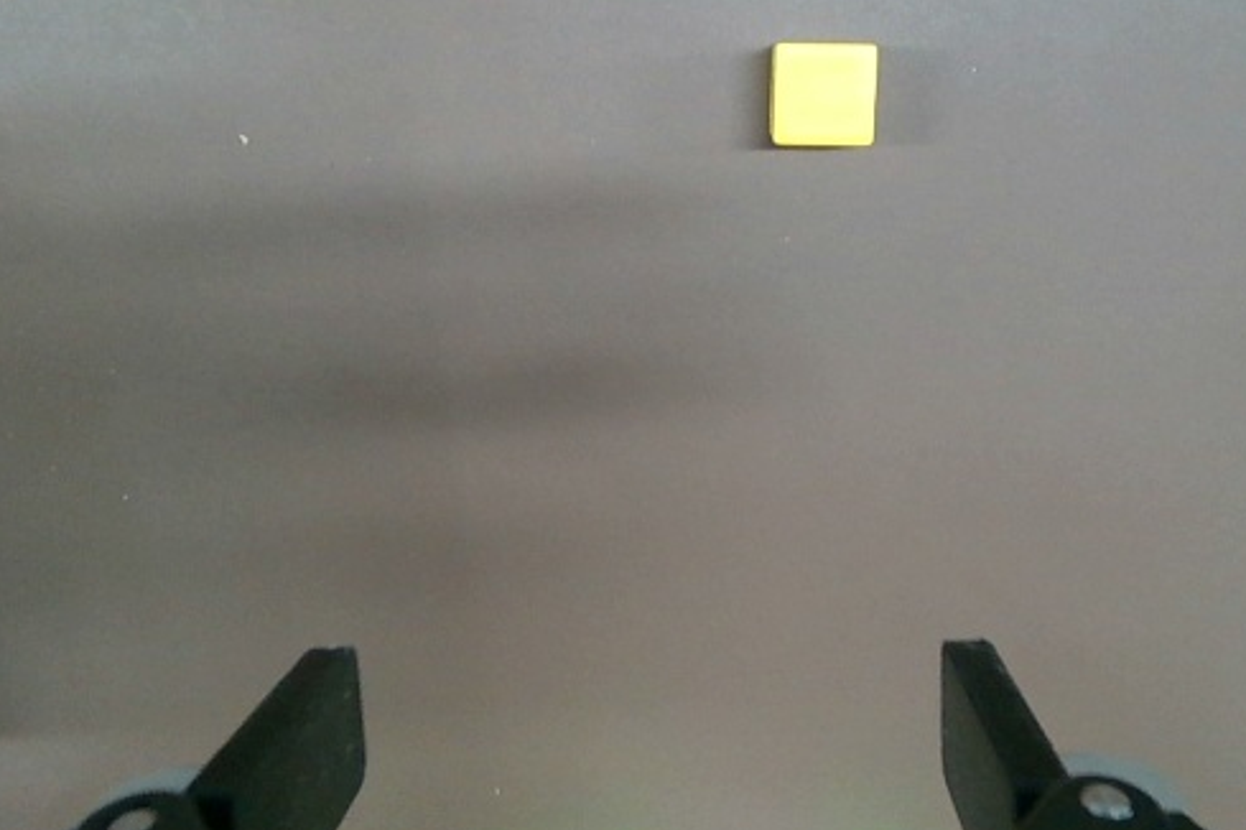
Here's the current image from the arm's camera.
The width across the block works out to 5 centimeters.
